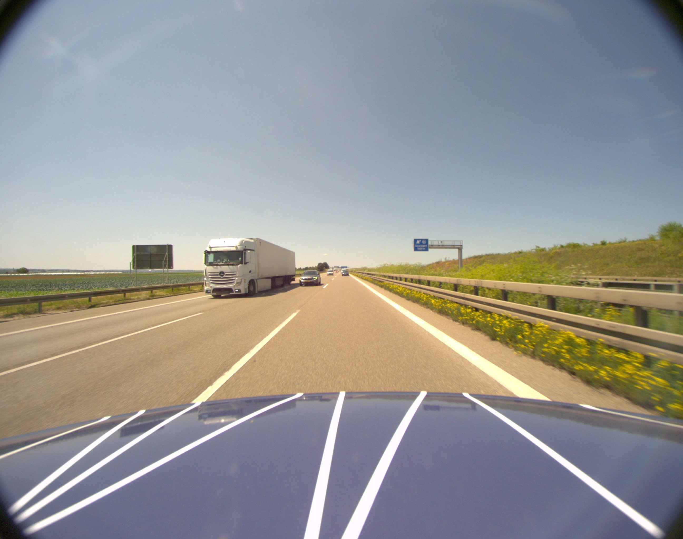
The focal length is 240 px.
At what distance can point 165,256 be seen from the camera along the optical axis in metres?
19.5

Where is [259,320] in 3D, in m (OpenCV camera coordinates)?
(-2.91, 1.67, 8.34)

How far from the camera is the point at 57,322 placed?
9.11 meters

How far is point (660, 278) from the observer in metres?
21.1

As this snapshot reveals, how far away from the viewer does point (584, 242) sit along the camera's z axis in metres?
37.8

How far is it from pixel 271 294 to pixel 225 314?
24.5ft

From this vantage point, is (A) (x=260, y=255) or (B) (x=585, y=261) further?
(B) (x=585, y=261)

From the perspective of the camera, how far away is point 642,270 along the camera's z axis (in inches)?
911

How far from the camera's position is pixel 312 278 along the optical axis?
2382cm

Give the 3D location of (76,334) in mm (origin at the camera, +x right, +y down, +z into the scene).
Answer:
(-7873, 1825, 7076)

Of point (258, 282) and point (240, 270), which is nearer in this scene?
point (240, 270)

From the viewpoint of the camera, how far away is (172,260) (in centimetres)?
1953

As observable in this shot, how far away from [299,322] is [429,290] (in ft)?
19.4

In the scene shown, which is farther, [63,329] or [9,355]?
[63,329]

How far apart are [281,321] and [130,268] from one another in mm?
18690

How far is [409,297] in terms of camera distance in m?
11.4

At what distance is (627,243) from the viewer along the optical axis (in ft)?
98.9

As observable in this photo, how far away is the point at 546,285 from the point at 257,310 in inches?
382

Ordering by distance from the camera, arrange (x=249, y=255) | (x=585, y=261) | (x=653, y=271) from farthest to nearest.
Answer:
(x=585, y=261) > (x=653, y=271) > (x=249, y=255)

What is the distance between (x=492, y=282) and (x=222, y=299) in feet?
47.7

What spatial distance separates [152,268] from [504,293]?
23970 mm

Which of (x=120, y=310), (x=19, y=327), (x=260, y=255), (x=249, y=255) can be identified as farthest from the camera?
(x=260, y=255)

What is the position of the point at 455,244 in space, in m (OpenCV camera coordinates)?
(25.64, -6.23, 54.38)
